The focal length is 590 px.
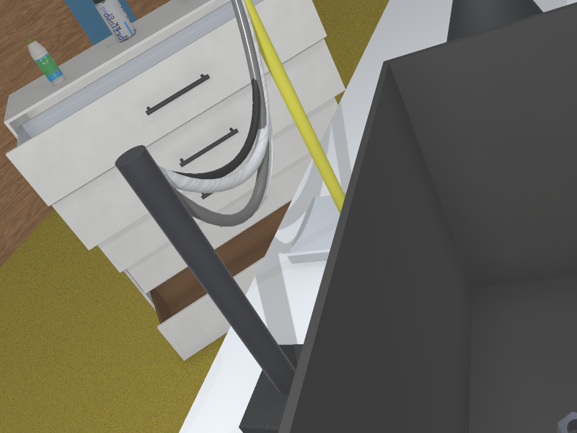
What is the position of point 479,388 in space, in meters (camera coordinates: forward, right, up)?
(0.425, 0.138, -0.124)

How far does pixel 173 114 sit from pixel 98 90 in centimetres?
35.3

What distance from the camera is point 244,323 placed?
0.437m

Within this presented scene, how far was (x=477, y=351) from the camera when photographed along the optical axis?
45.0 cm

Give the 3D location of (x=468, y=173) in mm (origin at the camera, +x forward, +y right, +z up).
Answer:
(427, 130, 31)

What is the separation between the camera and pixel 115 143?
140.1 centimetres

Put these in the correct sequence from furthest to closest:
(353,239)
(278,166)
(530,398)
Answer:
(278,166)
(530,398)
(353,239)

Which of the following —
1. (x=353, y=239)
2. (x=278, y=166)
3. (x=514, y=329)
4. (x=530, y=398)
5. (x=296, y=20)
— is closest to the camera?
(x=353, y=239)

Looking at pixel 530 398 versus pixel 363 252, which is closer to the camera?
pixel 363 252

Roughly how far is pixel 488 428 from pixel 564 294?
12.7 centimetres

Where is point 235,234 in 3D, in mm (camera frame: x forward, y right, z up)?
(1914, -172, -60)

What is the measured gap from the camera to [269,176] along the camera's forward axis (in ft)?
1.650

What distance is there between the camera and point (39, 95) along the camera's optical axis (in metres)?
1.612

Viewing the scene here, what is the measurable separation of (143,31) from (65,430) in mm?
1220

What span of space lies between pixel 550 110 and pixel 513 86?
30 mm

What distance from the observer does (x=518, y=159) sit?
410 mm

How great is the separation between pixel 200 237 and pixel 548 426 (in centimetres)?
25.9

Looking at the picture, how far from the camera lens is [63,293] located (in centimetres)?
249.6

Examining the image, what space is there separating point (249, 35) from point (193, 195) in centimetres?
122.0

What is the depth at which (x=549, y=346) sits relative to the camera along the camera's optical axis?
427 millimetres

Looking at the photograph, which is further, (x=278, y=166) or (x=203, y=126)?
(x=278, y=166)

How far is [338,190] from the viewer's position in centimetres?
60.8
